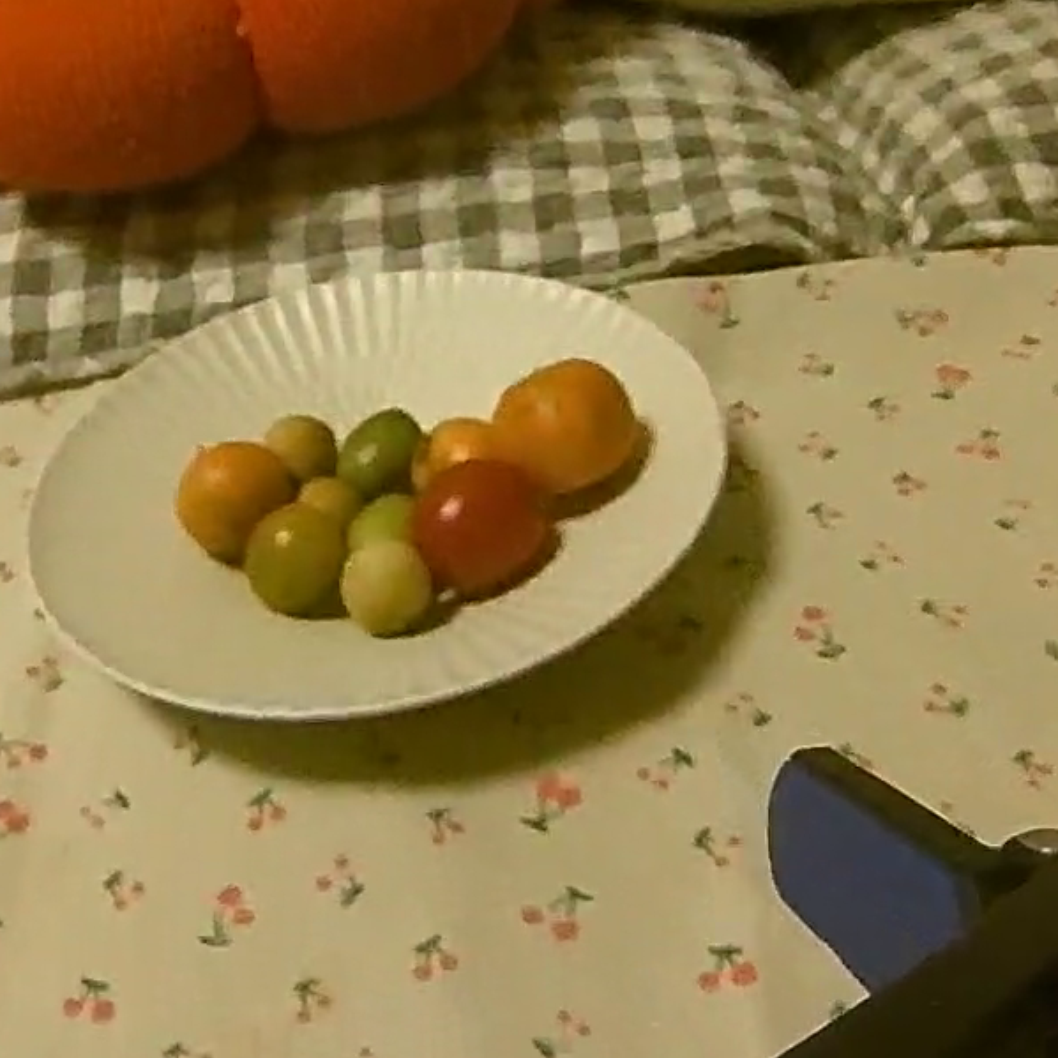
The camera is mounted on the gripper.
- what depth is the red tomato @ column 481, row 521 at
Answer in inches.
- It's roughly 14.2 in from the lens.
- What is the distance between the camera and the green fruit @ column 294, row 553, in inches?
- Around 14.8 in.
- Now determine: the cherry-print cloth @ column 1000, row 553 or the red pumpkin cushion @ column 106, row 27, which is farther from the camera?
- The red pumpkin cushion is the more distant one.
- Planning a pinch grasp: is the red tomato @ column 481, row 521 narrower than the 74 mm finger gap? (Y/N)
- Y
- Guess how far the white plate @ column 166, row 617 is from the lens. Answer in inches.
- Somewhere near 14.6 in.
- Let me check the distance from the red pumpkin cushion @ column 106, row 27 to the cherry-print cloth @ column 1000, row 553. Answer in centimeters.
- About 36.4 cm.
